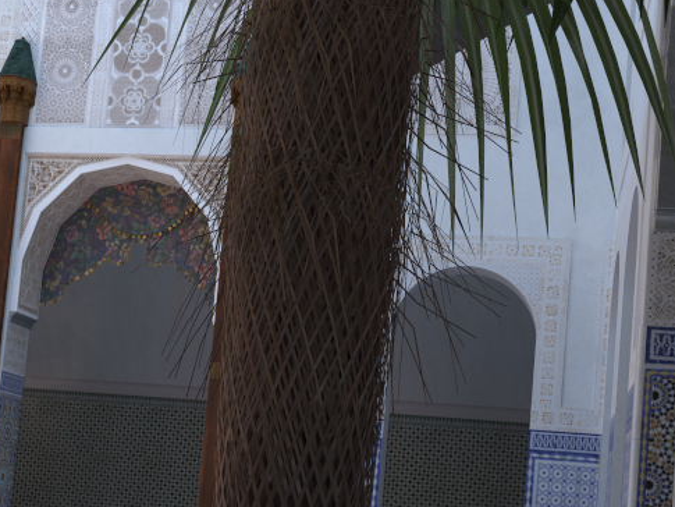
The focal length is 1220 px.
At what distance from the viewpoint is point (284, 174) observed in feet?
3.31

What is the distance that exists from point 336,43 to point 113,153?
5132 millimetres

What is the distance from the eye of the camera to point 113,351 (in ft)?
27.0

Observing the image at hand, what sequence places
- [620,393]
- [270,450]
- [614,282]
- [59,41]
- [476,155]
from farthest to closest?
1. [59,41]
2. [476,155]
3. [614,282]
4. [620,393]
5. [270,450]

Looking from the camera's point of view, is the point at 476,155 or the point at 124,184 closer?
the point at 476,155

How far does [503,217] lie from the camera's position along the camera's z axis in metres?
5.65

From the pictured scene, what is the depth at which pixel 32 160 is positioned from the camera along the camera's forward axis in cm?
611

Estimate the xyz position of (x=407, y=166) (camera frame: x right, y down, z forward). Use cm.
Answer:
(6, -7, 110)

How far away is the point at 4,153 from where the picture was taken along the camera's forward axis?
6.04 metres

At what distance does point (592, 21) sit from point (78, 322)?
6529mm

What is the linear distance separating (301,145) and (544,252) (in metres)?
4.66

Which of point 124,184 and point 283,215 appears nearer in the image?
point 283,215

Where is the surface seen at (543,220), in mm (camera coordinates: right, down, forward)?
(921, -138, 5618)

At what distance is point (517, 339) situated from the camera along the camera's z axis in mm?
7801

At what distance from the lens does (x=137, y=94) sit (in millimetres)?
6078

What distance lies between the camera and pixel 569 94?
5.73m

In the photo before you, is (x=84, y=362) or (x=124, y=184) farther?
(x=84, y=362)

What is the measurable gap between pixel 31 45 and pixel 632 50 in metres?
4.56

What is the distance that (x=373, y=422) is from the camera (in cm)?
100

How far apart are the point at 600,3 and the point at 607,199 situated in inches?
35.8

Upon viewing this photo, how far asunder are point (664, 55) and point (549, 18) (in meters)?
1.18

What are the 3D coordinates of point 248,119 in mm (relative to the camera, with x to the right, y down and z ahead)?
(-76, -112, 1045)

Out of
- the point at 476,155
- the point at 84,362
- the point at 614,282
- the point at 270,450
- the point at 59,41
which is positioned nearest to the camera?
the point at 270,450
